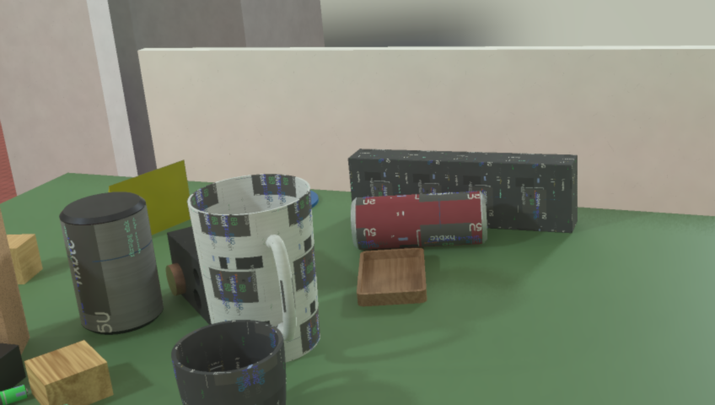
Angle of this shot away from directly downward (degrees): 70 deg
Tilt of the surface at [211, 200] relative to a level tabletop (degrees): 88 deg
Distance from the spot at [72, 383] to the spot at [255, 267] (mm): 161mm
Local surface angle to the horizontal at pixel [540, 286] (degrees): 0 deg
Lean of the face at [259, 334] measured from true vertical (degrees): 2 deg
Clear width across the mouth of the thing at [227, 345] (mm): 69mm
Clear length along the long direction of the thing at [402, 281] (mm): 92mm
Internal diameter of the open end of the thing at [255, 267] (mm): 94mm
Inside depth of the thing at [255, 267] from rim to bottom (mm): 128mm
